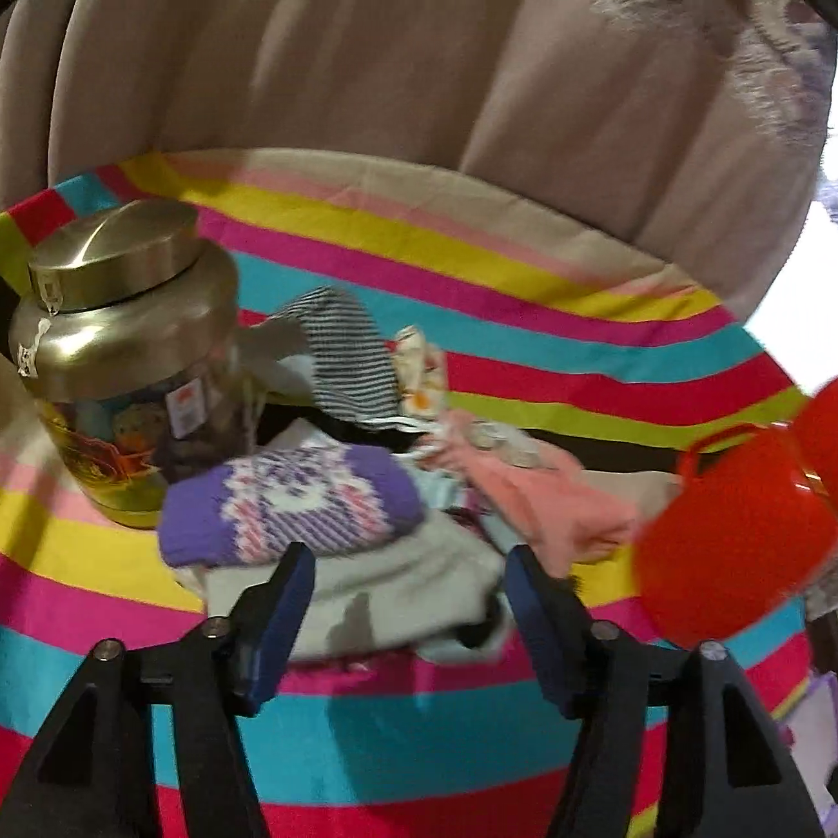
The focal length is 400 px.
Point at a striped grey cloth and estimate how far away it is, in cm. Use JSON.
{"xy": [355, 382], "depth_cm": 27.9}
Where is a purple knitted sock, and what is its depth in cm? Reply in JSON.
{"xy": [341, 499], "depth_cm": 17.6}
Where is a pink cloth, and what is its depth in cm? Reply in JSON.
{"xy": [570, 522], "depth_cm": 21.7}
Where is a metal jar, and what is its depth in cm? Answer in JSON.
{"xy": [122, 330], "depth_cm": 12.4}
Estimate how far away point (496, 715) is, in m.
0.183
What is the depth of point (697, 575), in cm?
20.7
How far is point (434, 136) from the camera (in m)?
0.346
